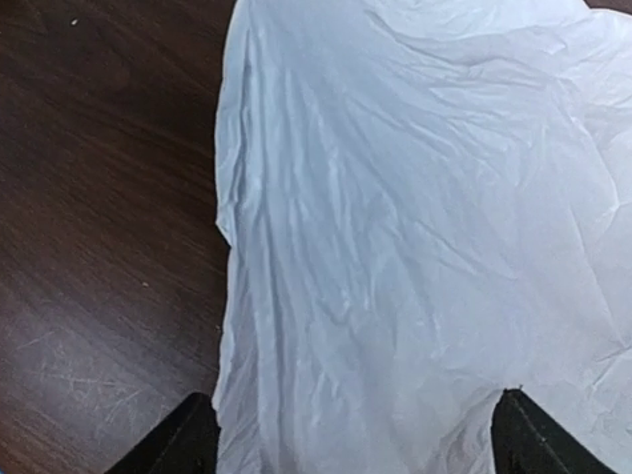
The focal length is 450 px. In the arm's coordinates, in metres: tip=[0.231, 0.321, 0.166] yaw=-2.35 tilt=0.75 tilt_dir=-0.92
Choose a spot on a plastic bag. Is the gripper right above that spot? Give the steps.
Plastic bag: pixel (458, 175)
Going straight down, the gripper lands at: (321, 366)
Error right in the image ~ 0.086 m
Error up in the image ~ 0.113 m
Image right, in the arm's axes = (cos(yaw), sin(yaw)) = (cos(-2.35), sin(-2.35)) = (-0.703, -0.711)
Image up, in the arm's axes = (-sin(yaw), cos(yaw)) = (0.711, -0.703)
Move = error right * image right + error up * image up = 0.086 * (-0.703, -0.711) + 0.113 * (0.711, -0.703) = (0.020, -0.141) m
Goal = tip + move = (0.231, 0.321) + (0.020, -0.141) = (0.251, 0.180) m
Length of the move = sqrt(0.020**2 + (-0.141)**2) = 0.142 m
Lined up (within 0.02 m)? 0.142 >= 0.02, so no
